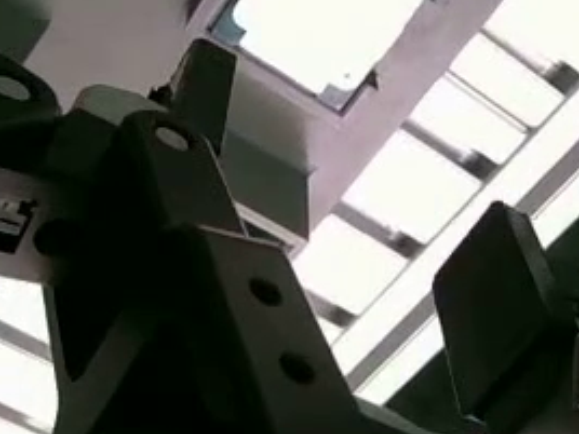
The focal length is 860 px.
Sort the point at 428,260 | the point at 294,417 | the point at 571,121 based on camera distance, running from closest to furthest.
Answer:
the point at 294,417
the point at 571,121
the point at 428,260

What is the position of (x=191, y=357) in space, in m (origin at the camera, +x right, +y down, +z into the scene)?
(-0.010, 0.014, 0.086)

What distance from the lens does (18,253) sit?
0.353ft

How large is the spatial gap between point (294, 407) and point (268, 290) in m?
0.018

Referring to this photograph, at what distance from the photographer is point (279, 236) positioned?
24.9 cm

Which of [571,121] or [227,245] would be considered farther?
[571,121]

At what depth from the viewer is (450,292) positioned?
0.521 feet

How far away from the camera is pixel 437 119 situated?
28.0 cm

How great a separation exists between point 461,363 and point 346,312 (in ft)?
0.588

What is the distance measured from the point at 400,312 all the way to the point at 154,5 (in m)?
0.147

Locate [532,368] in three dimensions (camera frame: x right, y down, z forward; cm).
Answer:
(3.8, 2.4, 13.4)

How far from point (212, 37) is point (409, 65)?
0.061m

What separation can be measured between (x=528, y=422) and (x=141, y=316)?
66 millimetres

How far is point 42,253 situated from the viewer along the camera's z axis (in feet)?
0.359

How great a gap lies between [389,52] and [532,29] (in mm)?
45

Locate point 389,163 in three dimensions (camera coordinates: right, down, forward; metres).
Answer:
(0.034, -0.018, 0.288)

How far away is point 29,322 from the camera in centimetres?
32.7

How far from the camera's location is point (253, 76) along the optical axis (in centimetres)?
25.1

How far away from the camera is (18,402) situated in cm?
35.0

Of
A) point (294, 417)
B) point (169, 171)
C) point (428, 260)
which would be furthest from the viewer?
point (428, 260)

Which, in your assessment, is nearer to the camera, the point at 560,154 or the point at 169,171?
the point at 169,171

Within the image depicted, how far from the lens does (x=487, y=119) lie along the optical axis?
0.280 m
